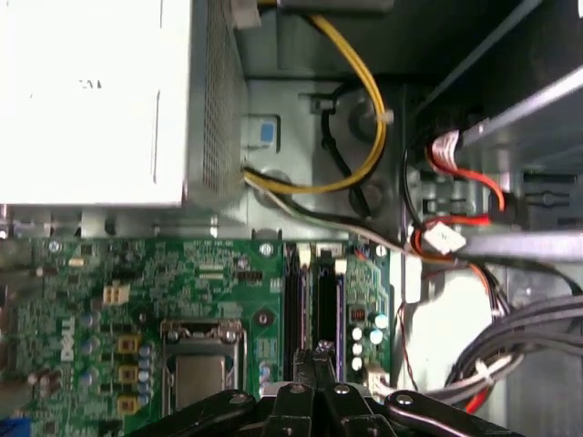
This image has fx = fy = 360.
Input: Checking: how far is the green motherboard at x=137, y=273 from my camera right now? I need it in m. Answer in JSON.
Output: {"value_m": 0.225}
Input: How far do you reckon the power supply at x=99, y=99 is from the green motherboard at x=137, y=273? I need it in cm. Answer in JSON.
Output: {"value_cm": 15.9}
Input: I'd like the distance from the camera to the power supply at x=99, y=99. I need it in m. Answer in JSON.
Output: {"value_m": 0.087}
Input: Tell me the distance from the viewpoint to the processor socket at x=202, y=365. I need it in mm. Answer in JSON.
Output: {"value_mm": 218}
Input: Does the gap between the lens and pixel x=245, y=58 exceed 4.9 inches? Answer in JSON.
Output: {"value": true}
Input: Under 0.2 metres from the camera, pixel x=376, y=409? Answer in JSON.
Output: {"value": true}
